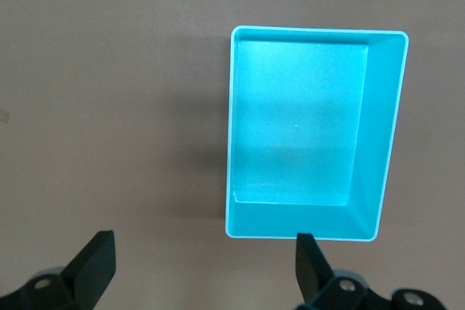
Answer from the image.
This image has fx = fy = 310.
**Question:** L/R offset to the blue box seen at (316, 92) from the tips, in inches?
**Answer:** Right: 6.4 in

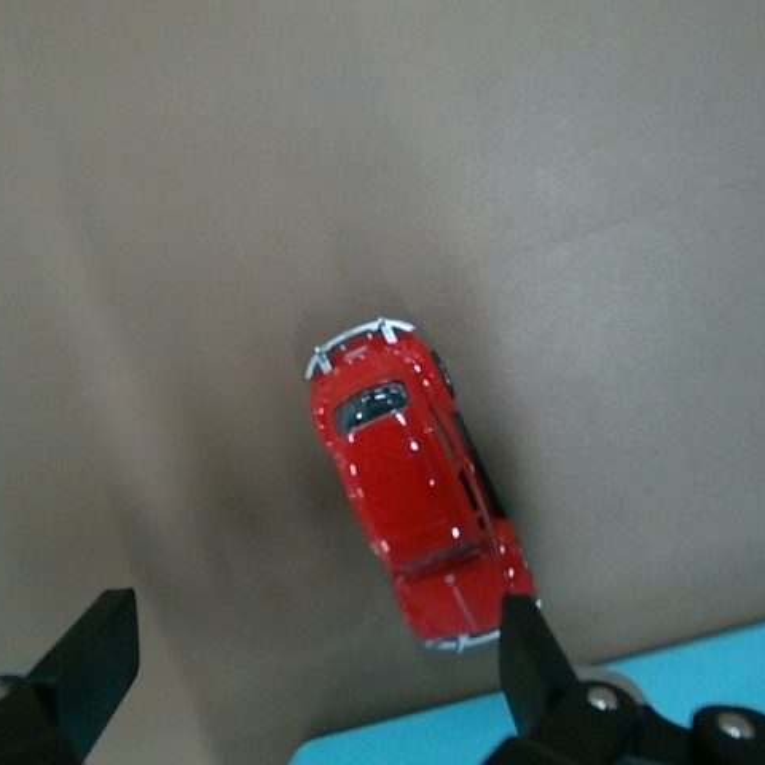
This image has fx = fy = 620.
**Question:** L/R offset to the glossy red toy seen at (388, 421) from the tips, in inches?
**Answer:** Right: 0.7 in

